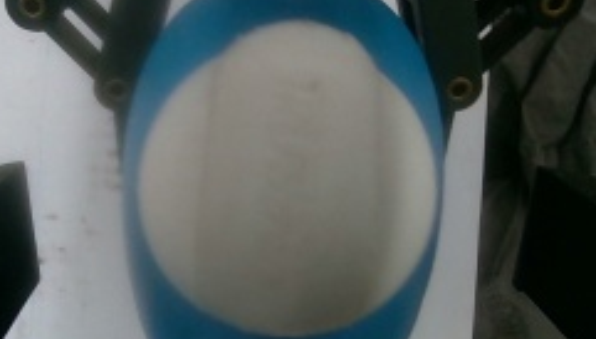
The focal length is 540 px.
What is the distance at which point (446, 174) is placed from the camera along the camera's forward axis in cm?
37.1

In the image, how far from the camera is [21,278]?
86 millimetres

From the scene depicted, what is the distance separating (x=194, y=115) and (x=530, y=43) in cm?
47.4

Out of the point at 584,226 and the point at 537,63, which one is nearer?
the point at 584,226

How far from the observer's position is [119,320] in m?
0.353

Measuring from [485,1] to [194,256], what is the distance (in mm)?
85

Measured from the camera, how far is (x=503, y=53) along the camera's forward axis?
11.9cm

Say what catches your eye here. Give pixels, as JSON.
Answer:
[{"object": "cap", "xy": [290, 179]}]

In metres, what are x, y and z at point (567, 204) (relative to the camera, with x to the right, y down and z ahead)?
(0.041, 0.005, 0.089)

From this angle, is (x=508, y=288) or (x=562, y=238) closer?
(x=562, y=238)

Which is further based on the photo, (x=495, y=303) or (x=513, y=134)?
(x=513, y=134)

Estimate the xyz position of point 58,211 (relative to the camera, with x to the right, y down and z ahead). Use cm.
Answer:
(-16.6, 2.9, 35.3)

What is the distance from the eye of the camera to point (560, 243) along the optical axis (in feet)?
0.302

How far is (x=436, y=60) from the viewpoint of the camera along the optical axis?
11.1 cm

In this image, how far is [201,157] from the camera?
0.209ft

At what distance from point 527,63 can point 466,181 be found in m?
0.171

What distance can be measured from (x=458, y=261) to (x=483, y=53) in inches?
10.78

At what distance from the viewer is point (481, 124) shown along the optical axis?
0.374m
